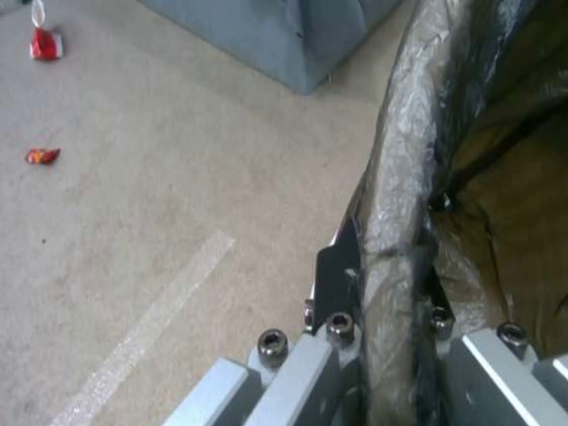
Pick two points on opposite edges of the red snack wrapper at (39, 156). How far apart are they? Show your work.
Real size ≈ 6.5 cm
Opposite edges: (25, 156), (57, 156)
Size in the image = 57 − 25 = 32 px
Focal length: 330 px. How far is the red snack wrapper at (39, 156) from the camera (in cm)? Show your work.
Distance from the camera = focal length × real size / size in the image = 330 × 6.5 / 32 = 67.0 cm
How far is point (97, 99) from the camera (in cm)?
80.3
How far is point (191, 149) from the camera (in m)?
0.720
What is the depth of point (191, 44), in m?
0.907
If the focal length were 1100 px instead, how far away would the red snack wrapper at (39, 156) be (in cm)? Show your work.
Distance from the camera = focal length × real size / size in the image = 1100 × 6.5 / 32 = 223.4 cm
